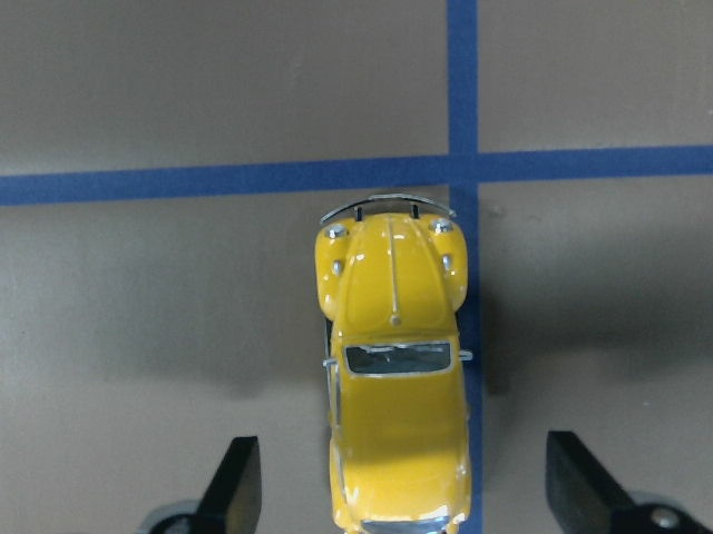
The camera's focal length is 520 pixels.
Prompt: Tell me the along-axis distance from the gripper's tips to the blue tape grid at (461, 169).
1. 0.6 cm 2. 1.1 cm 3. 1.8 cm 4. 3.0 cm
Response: 4

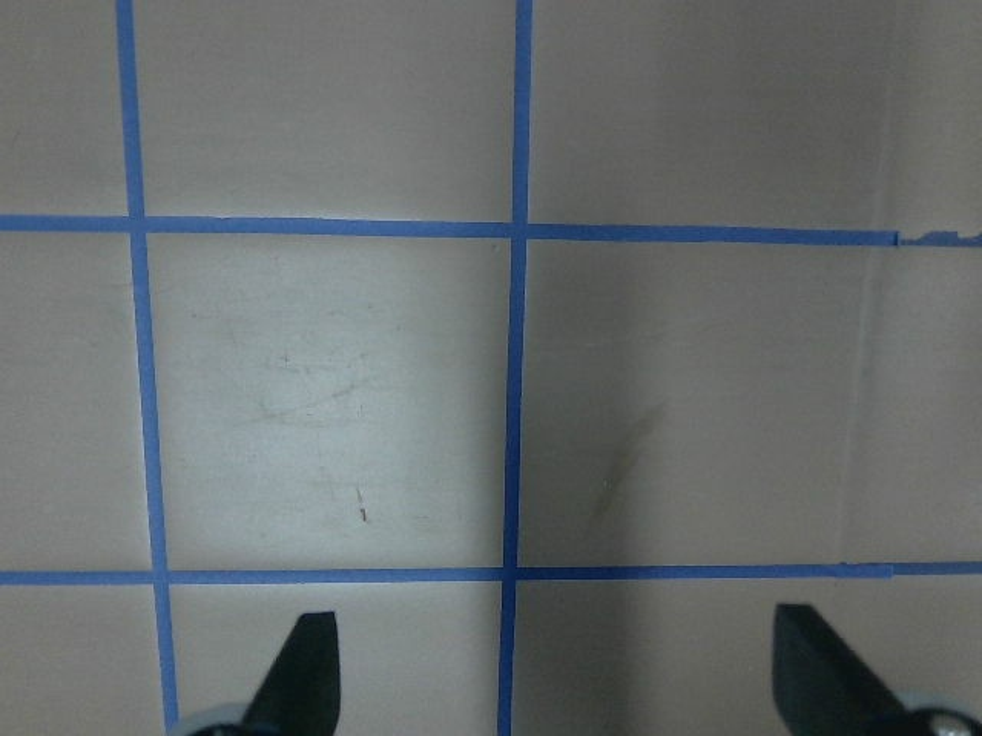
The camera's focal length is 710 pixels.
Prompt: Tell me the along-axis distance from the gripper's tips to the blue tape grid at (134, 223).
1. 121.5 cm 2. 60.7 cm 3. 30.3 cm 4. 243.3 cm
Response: 3

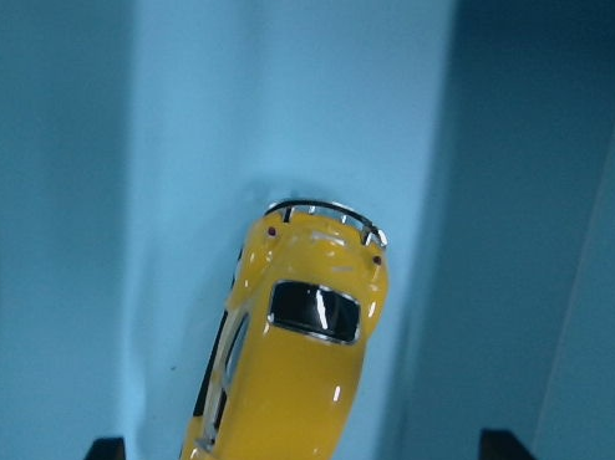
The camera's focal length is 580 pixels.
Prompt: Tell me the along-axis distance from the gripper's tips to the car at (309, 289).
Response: 1.8 cm

